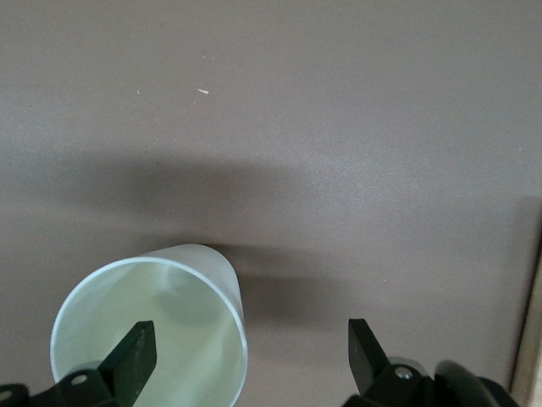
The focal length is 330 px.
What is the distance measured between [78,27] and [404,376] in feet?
0.79

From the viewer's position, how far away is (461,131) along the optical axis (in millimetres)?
202

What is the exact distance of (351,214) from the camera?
0.20 meters

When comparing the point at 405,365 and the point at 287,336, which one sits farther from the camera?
the point at 287,336

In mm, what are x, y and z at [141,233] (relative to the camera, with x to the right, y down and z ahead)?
(-82, 18, 202)

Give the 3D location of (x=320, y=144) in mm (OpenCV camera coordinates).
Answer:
(29, -37, 201)

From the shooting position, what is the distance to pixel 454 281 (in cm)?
20.9

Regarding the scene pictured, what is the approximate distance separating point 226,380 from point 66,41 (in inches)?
8.19

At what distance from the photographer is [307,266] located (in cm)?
20.6

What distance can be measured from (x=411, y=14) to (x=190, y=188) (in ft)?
0.56

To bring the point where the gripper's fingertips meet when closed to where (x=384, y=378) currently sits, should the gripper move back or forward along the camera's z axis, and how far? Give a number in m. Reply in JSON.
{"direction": "back", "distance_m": 0.062}

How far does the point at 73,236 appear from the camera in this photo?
20.1 centimetres

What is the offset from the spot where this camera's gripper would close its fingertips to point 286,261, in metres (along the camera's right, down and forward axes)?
(0.019, -0.024, 0.042)

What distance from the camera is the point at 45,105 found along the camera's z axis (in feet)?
0.64

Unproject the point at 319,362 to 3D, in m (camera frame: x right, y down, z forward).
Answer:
(0.030, 0.102, 0.211)

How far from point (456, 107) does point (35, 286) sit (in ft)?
0.93

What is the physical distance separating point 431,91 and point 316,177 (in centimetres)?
8.9

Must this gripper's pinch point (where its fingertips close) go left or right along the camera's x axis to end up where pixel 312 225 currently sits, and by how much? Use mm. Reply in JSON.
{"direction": "right", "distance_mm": 35}

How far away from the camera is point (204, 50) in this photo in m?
0.20

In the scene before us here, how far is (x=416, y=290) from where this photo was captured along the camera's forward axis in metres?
0.21

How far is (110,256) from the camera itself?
0.20 m

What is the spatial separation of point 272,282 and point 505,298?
0.15 metres

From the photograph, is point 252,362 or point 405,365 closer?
point 405,365

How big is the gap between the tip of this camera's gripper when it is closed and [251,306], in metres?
0.04
